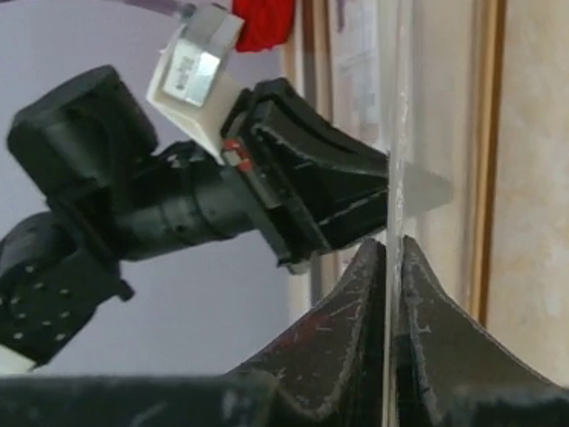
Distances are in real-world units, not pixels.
Q: How far is pixel [243, 354] away from pixel [453, 89]?
A: 0.605m.
Q: Give me the range from the camera to pixel [26, 250].
A: 0.415m.
Q: Between pixel [180, 205] and pixel [243, 354], which is at greater depth?
A: Pixel [243, 354].
Q: Find which of pixel [261, 72] and pixel [453, 89] lies farther from the camera.
A: Pixel [261, 72].
